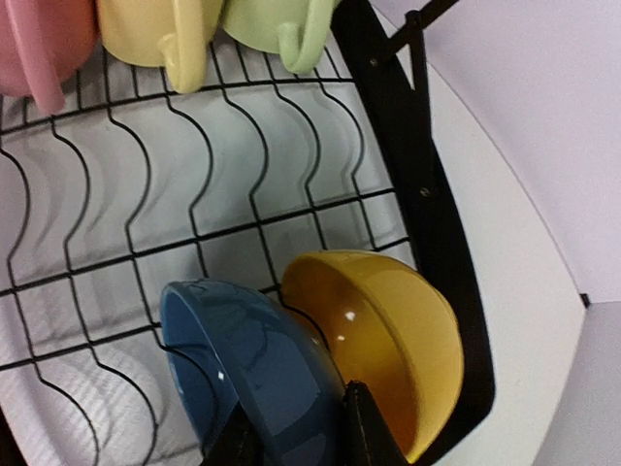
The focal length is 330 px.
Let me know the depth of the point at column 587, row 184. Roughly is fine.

Roughly 31 centimetres.

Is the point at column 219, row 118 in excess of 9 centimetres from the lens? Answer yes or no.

Yes.

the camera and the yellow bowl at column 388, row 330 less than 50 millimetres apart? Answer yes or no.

No.

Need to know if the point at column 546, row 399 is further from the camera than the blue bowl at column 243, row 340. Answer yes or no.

Yes.

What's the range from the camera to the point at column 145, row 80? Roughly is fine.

Roughly 17 centimetres.

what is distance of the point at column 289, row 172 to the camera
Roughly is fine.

Roughly 20 centimetres.

